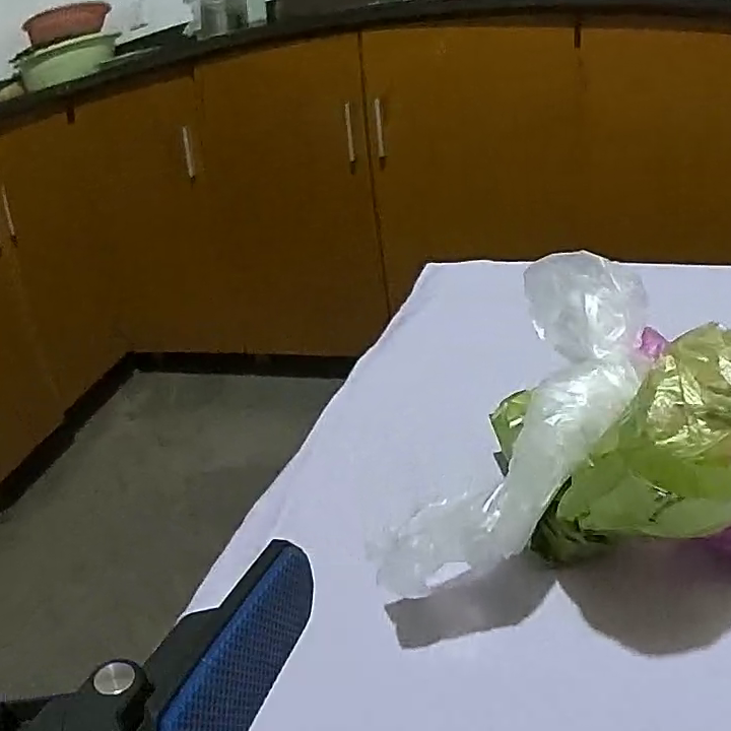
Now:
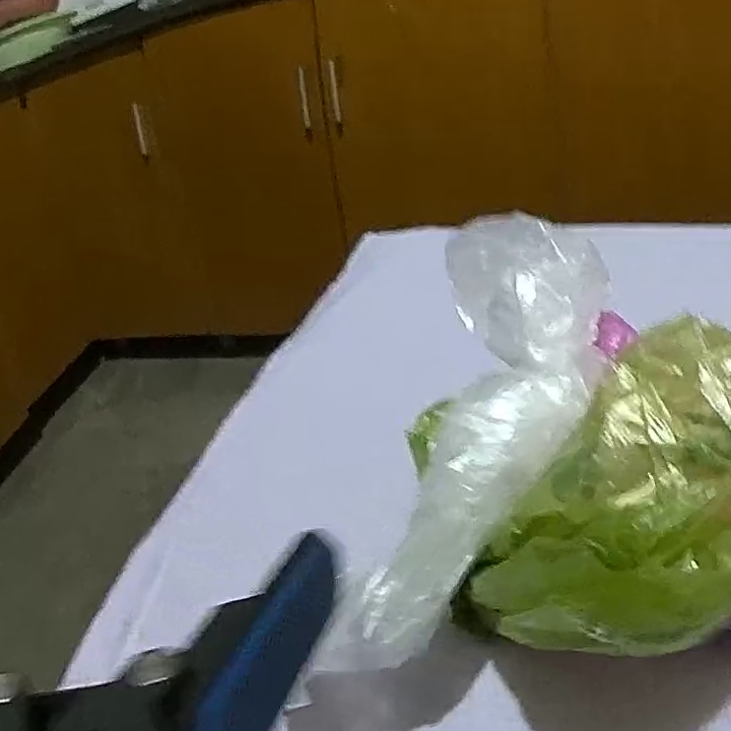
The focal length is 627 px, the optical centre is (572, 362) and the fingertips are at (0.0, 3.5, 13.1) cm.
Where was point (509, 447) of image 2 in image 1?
[584, 410]
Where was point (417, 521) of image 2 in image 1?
[518, 460]
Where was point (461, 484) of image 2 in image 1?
[553, 433]
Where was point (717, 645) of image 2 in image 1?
out of view
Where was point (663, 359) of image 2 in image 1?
[694, 352]
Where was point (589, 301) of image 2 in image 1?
[635, 318]
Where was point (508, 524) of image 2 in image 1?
[585, 460]
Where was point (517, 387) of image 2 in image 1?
[588, 373]
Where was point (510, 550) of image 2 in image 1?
[586, 477]
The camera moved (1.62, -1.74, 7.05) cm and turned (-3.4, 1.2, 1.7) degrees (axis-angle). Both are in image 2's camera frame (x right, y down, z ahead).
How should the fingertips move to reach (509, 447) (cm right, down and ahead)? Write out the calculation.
Match in image 1: (584, 410)
Lens distortion: small
Without the rotation = (584, 410) rotated by (3.4, -1.2, -1.7) degrees = (572, 373)
Shift in y = 373 - 447 = -74 px
Pixels from centre = 373 - 362 = 11 px
Depth = (focal length × move down - pixels from centre × move ahead) / shift = (627 × (-1.74) - 11 × 7.05) / (-74) = (-1090.98 - 77.55) / (-74) = -1168.53 / (-74) = 15.8 cm
Right of the camera = (x - centre x) × depth / focal length = (509 - 572) × 15.8 / 627 = -1.6 cm
Down from the camera = (y - centre y) × depth / focal length = (447 - 362) × 15.8 / 627 = 2.1 cm
From the fingertips = (right, down, depth) - fingertips = (-1.6, 2.1, 15.8) - (0.0, 3.5, 13.1) = (-1.6, -1.4, 2.7) cm
Is that point where the fingertips would close? no
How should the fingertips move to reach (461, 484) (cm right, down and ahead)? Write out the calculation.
Match in image 1: (553, 433)
Lens distortion: small
Without the rotation = (553, 433) rotated by (3.4, -1.2, -1.7) degrees = (542, 396)
Shift in y = 396 - 484 = -88 px
Pixels from centre = 396 - 362 = 34 px
Depth = (focal length × move down - pixels from centre × move ahead) / shift = (627 × (-1.74) - 34 × 7.05) / (-88) = (-1090.98 - 239.7) / (-88) = -1330.68 / (-88) = 15.1 cm
Right of the camera = (x - centre x) × depth / focal length = (461 - 572) × 15.1 / 627 = -2.7 cm
Down from the camera = (y - centre y) × depth / focal length = (484 - 362) × 15.1 / 627 = 2.9 cm
From the fingertips = (right, down, depth) - fingertips = (-2.7, 2.9, 15.1) - (0.0, 3.5, 13.1) = (-2.7, -0.6, 2.0) cm
Is that point where the fingertips would close? no
